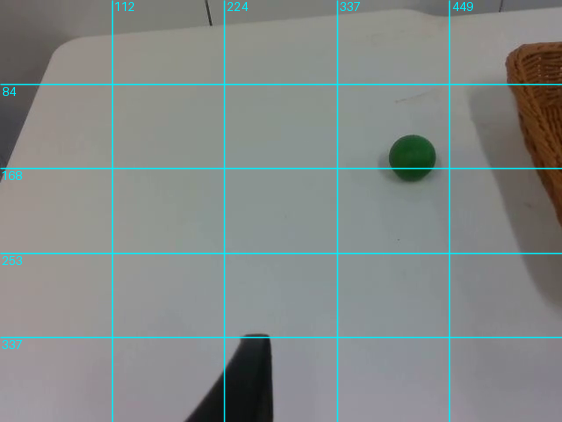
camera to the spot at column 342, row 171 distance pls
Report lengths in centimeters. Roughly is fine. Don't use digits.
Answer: Fifty-four centimetres.
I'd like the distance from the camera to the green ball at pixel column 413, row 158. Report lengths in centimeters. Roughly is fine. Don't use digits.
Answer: Fifty centimetres.
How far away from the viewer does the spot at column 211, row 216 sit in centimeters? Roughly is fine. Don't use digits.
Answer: Fifty-two centimetres.
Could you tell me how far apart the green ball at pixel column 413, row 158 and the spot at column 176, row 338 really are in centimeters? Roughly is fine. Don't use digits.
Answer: Twenty-seven centimetres.
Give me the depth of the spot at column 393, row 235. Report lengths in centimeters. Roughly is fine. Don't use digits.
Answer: Forty-nine centimetres.
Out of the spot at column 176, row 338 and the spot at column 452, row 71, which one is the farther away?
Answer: The spot at column 452, row 71.
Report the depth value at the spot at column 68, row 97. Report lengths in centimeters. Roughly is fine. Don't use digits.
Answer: Sixty-five centimetres.
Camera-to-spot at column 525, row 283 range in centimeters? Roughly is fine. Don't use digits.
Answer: Forty-five centimetres.
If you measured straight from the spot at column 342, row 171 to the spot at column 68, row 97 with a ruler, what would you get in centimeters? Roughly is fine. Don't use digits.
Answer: Thirty-five centimetres.
